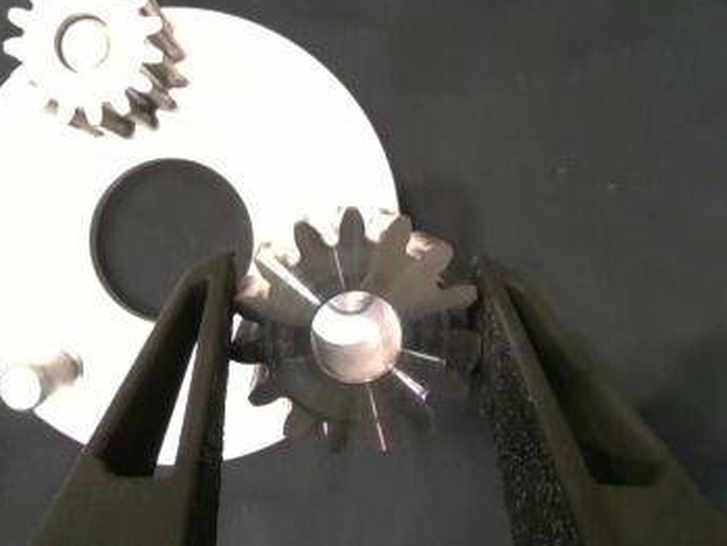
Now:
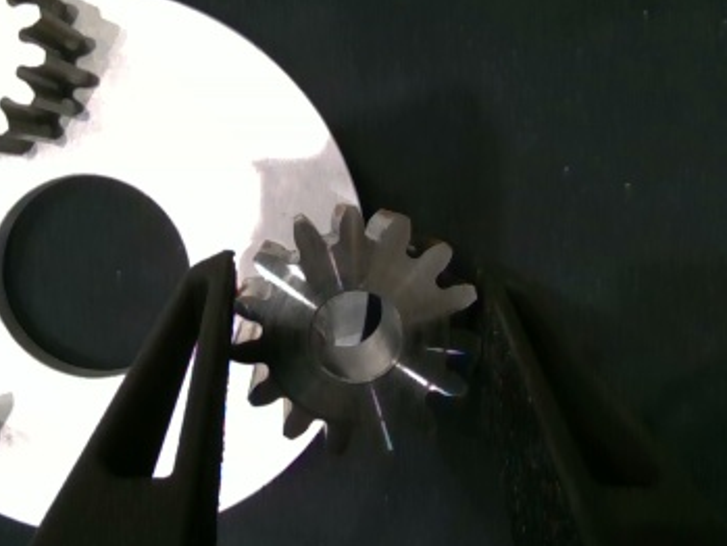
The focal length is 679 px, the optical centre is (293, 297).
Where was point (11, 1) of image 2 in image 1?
[140, 14]
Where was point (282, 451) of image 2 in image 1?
hidden
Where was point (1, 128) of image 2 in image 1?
[124, 110]
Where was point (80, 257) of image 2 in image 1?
[162, 226]
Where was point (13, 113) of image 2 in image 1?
[132, 100]
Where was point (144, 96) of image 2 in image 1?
[226, 97]
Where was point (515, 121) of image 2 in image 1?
[522, 131]
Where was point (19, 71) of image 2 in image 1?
[142, 67]
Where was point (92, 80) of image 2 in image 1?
[184, 82]
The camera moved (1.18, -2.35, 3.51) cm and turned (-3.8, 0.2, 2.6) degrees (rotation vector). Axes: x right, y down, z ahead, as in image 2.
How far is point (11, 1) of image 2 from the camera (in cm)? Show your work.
Same point in image 1: (140, 14)
Lens distortion: small
Without the rotation = (140, 14) rotated by (3.8, -0.2, -2.6) degrees = (119, -33)
Parallax in x = 119 - 11 = 108 px
Pixels from centre = 119 - 293 = -174 px
Depth = (focal length · move right - pixels from centre · move ahead) / parallax = (679 · 1.18 - (-174) · 3.51) / 108 = (801.22 - (-610.74)) / 108 = 1411.96 / 108 = 13.1 cm
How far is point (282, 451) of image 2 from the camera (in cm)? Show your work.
Same point in image 1: hidden, so can't triangulate
Depth by eye ≈ 16.8 cm
